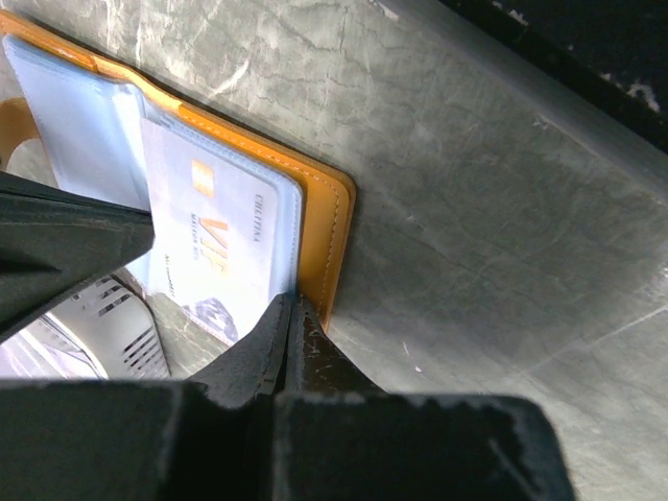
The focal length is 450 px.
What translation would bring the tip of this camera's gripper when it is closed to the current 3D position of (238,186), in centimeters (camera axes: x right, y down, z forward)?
(-1.5, -3.7, -2.2)

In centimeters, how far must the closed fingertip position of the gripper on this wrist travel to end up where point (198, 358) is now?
12.1

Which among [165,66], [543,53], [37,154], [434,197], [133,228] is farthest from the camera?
[37,154]

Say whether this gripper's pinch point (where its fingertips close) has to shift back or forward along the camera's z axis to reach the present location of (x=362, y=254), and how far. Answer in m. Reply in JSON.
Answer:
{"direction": "back", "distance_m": 0.024}

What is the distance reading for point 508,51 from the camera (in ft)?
0.257

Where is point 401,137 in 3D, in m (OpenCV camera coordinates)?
(0.014, -0.025, 0.098)

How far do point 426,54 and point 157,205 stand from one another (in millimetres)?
108

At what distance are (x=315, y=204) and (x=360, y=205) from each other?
12 millimetres

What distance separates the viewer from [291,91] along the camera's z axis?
0.357 ft

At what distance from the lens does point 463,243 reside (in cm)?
10.3

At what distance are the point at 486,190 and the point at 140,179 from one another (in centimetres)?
12.3

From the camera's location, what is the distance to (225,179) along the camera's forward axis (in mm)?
128

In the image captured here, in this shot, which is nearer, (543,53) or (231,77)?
(543,53)

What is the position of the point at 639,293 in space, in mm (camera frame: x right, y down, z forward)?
(57, 8, 86)

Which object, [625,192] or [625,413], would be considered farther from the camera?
[625,413]

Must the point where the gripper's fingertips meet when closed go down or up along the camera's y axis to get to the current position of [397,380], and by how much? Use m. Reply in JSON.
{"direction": "down", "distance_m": 0.023}

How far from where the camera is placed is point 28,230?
5.54 inches

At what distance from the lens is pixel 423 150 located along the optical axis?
9.7 cm

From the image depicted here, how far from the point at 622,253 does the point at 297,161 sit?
0.239ft

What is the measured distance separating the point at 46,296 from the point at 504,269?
0.492 ft

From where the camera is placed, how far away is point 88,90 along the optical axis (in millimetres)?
149

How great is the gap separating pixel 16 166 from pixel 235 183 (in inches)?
8.20

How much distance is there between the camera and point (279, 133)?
0.119 metres

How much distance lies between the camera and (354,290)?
0.135m

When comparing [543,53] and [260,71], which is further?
[260,71]

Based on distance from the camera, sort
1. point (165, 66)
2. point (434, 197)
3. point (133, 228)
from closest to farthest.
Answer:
point (434, 197), point (165, 66), point (133, 228)

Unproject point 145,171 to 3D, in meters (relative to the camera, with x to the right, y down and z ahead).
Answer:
(-0.066, -0.028, 0.156)
